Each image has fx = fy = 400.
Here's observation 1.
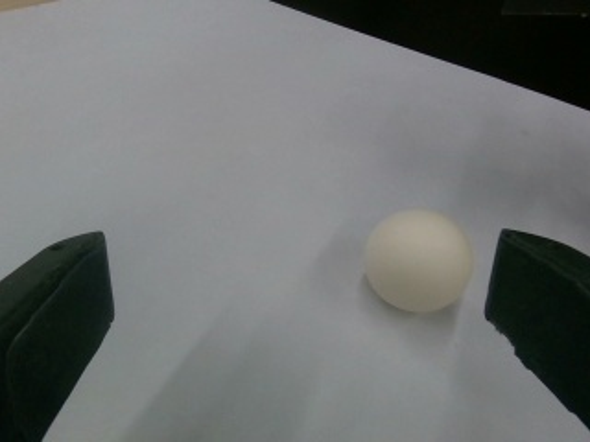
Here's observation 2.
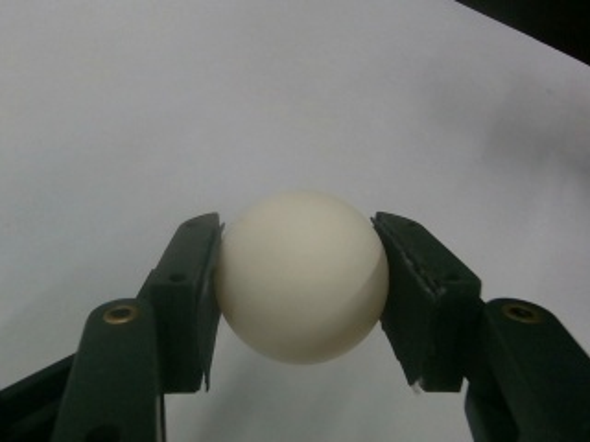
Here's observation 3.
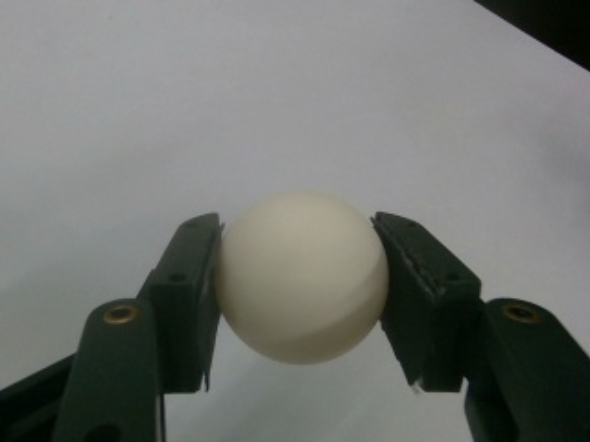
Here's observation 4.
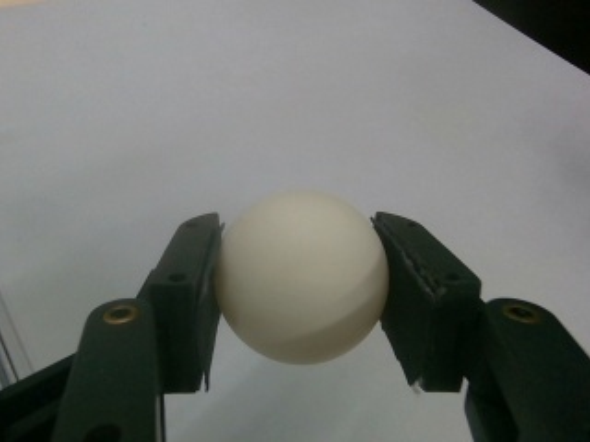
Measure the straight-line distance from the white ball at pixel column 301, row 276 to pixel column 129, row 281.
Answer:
Around 14.1 centimeters
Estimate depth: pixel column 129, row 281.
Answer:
Around 18.2 centimeters
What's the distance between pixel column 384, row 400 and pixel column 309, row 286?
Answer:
Around 14.5 centimeters
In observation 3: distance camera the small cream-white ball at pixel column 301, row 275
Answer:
Around 6.7 centimeters
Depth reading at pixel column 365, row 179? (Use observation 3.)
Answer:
Around 26.1 centimeters
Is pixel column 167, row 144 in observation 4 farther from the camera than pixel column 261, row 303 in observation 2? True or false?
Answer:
True
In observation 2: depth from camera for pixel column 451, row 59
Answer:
Around 33.8 centimeters
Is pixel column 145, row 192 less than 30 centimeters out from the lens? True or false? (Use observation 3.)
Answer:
True
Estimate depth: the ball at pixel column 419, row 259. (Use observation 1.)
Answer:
Around 14.9 centimeters
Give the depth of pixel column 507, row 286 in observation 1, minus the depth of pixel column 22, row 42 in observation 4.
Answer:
-16.8 centimeters
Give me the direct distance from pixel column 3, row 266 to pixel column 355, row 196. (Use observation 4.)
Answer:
Around 19.4 centimeters
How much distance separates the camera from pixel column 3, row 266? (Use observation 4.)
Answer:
Around 16.8 centimeters
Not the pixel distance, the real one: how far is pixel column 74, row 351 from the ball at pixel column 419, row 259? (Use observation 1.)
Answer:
Around 11.7 centimeters
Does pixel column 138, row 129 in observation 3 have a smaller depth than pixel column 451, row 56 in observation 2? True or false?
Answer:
True
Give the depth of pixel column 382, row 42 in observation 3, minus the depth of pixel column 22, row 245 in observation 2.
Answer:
22.1 centimeters
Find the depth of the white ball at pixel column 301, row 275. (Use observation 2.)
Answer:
Around 7.0 centimeters
